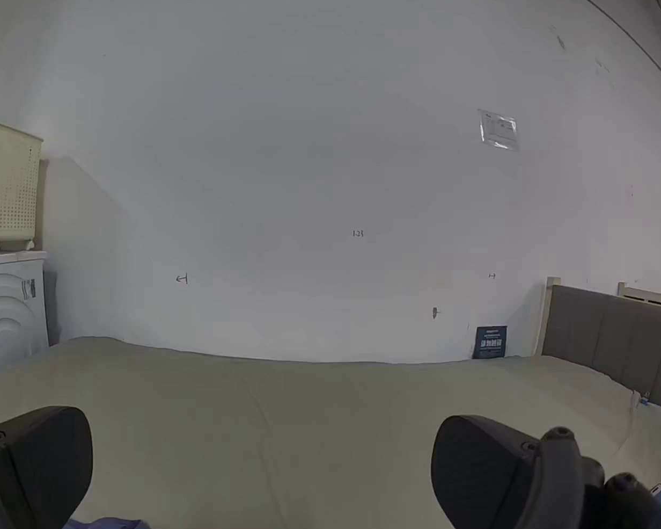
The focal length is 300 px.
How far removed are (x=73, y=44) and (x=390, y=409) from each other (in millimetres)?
2044

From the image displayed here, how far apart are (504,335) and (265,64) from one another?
152.7cm

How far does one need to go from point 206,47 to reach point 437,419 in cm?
152.5

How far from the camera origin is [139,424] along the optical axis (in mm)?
505

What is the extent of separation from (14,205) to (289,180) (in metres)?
1.115

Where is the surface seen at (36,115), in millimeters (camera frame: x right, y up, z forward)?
(-1363, 760, 864)

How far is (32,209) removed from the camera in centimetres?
83.1

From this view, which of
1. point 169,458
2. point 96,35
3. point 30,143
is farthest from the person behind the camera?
point 96,35

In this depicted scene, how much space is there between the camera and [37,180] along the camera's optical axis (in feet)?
2.755

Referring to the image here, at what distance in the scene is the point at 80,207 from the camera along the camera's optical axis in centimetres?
95.2

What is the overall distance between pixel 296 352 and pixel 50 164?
1.378 metres

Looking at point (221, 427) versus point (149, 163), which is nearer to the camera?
point (221, 427)

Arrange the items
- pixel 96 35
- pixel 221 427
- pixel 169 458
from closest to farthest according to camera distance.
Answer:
pixel 169 458
pixel 221 427
pixel 96 35

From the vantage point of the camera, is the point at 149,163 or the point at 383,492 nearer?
the point at 383,492

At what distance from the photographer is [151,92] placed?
96.2 centimetres

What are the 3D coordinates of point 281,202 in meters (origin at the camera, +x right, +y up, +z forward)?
(-0.172, 0.226, 1.075)

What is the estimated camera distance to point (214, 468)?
0.434 meters

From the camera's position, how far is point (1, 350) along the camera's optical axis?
571mm

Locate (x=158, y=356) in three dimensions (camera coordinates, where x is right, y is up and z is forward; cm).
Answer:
(-58.8, -32.8, 91.0)

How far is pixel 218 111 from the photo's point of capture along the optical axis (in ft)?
3.326

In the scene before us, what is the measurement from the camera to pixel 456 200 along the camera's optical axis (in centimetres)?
118.0

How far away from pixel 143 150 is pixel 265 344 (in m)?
0.904
